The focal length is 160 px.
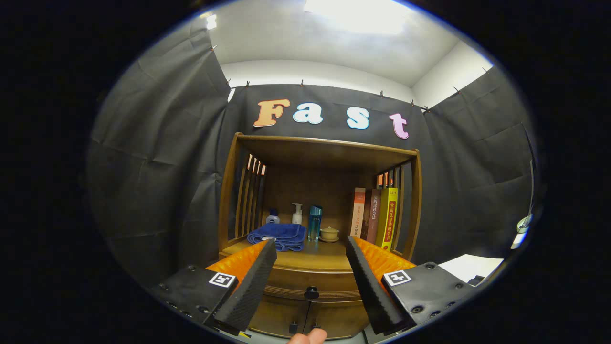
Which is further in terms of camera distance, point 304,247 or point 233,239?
point 304,247

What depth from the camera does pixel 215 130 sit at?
109.3 cm

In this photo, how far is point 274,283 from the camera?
1.157 feet

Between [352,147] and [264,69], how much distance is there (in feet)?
7.723

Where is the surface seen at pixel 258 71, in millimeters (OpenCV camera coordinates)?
(-772, -1832, 1704)

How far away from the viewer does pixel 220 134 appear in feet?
3.763

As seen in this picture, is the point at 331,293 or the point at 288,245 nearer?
the point at 331,293

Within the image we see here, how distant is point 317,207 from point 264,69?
2393mm

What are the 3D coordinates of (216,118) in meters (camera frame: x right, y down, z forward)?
(-0.826, -0.607, 1.113)

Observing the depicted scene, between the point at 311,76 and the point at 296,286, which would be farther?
the point at 311,76

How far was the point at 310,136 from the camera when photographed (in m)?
1.190

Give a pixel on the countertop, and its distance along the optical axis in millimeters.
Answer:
[317, 260], 441 millimeters

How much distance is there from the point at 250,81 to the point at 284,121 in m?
1.181

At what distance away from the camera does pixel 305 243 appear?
2.050 ft

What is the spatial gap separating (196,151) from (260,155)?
2.258 ft

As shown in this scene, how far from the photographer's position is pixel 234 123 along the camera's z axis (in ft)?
3.885

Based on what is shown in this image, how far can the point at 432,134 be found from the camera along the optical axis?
131.2 cm

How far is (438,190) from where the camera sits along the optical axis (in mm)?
1108
